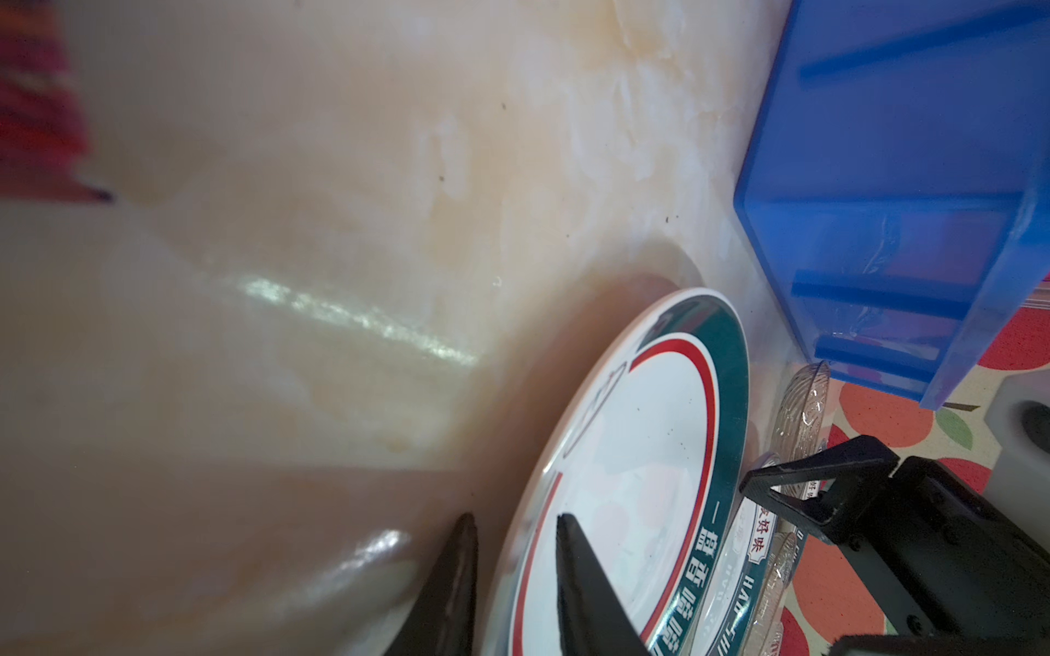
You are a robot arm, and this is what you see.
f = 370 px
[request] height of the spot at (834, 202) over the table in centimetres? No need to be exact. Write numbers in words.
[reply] four centimetres
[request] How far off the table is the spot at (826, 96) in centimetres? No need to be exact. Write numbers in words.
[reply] three centimetres
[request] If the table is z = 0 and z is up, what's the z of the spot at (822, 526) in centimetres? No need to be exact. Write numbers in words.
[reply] five centimetres
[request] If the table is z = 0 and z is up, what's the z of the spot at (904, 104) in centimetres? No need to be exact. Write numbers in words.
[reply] five centimetres
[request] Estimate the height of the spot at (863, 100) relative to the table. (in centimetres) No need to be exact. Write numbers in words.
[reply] four centimetres
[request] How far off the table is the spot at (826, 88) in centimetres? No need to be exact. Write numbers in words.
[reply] three centimetres
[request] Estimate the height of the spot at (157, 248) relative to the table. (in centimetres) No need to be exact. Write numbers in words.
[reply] zero centimetres
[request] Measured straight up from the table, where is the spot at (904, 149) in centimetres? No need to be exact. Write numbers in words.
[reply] six centimetres
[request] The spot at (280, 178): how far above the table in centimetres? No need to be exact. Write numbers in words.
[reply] zero centimetres
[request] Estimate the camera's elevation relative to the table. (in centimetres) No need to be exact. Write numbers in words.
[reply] seven centimetres
